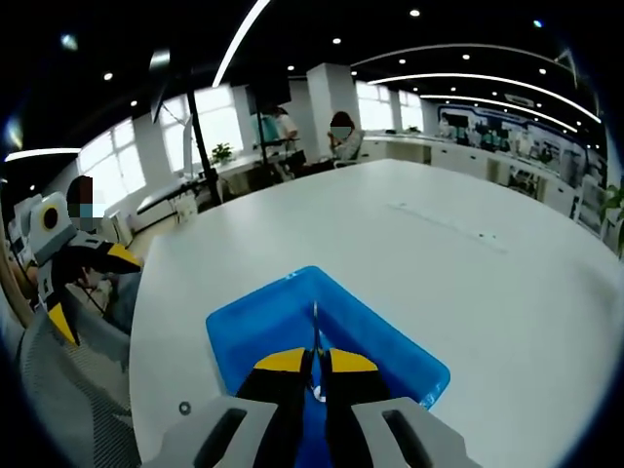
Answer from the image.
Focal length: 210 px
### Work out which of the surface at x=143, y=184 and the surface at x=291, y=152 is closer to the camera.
the surface at x=291, y=152

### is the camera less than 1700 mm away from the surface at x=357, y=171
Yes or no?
yes

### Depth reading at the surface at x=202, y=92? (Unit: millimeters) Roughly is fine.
2715 mm

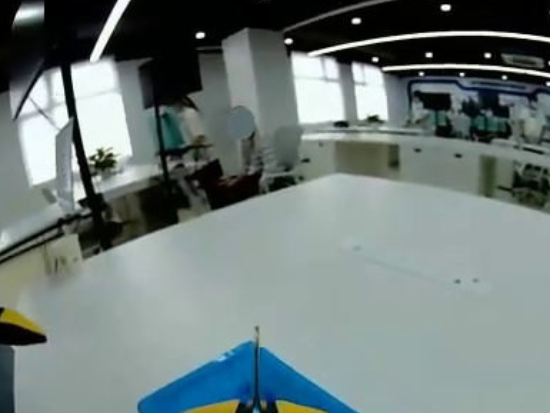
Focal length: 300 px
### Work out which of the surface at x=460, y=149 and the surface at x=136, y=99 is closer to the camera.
the surface at x=460, y=149

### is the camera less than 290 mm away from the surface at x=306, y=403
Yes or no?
yes

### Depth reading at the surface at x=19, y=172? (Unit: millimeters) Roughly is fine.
2919 mm

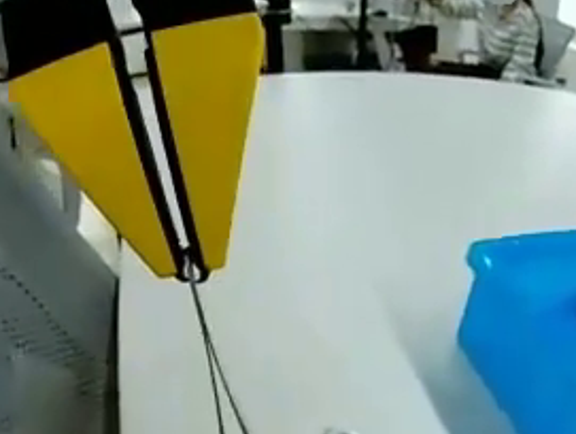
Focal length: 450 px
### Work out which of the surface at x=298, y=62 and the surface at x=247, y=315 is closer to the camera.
the surface at x=247, y=315

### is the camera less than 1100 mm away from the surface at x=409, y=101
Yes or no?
yes

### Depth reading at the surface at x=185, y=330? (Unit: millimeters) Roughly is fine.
216 mm

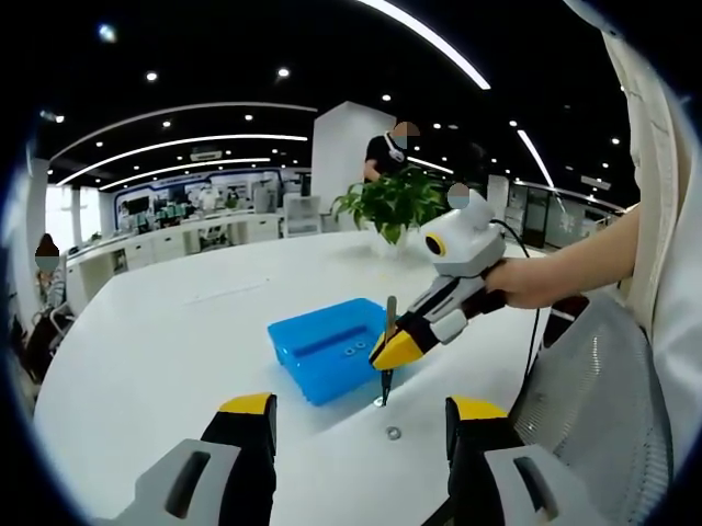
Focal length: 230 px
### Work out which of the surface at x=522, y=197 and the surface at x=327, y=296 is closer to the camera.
the surface at x=327, y=296

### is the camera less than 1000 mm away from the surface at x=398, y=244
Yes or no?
yes

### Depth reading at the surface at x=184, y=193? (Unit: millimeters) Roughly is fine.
3682 mm

